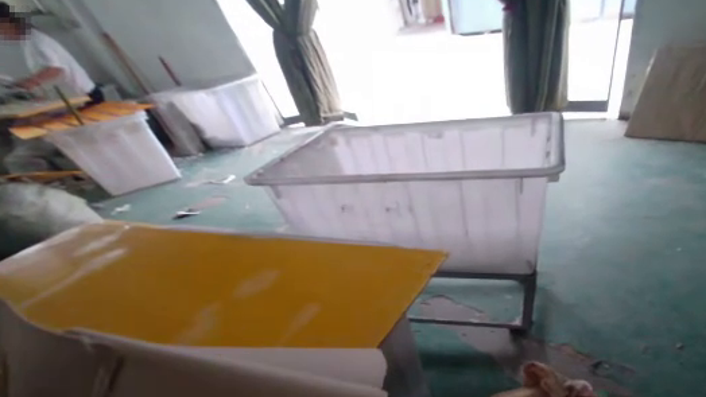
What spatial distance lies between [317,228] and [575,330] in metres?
0.886

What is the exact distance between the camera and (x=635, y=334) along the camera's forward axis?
42.71 inches

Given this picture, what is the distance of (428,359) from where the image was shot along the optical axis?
1.160 m

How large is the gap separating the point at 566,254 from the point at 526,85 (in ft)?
7.340

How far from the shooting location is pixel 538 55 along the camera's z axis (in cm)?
323.1

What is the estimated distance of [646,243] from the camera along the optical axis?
157.2 cm

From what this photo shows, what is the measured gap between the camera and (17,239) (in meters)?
2.889

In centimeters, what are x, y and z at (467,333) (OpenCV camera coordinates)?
(36.1, 56.3, 124.7)

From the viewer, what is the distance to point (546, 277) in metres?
1.504

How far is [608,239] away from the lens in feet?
5.432

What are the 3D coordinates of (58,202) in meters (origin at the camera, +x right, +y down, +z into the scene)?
(-1.802, 0.087, 3.093)

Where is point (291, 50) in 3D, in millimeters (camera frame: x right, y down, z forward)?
(-452, -1537, 4188)

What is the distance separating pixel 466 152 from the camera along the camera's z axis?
1.323m

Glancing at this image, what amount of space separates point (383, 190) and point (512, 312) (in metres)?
0.761

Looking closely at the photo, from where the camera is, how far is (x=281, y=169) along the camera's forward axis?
1.249 m
